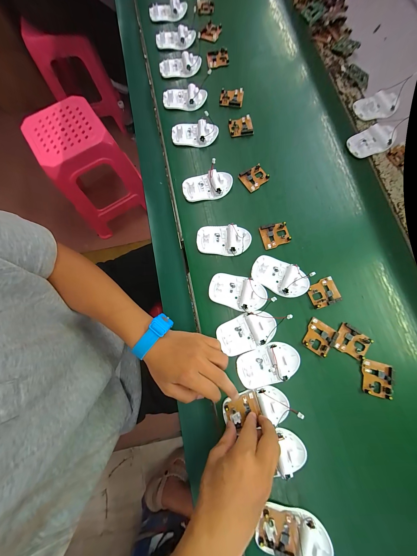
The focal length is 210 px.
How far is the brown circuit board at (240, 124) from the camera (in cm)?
44.3
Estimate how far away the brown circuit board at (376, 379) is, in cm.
31.8
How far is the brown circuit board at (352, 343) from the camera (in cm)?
33.3
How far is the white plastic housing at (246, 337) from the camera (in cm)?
33.7
